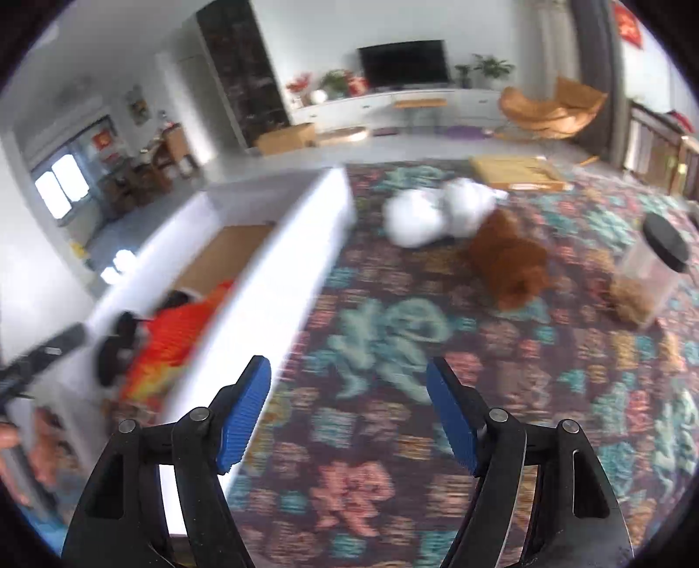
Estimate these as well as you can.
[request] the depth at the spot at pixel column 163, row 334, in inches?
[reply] 9.6
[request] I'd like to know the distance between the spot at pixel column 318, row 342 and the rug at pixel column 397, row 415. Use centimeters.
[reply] 11.2
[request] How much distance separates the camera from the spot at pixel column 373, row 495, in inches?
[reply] 6.4
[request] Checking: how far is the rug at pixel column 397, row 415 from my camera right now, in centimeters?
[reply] 20.7
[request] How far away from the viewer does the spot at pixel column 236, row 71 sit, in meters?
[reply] 2.227
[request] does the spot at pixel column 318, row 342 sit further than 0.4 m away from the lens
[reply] no
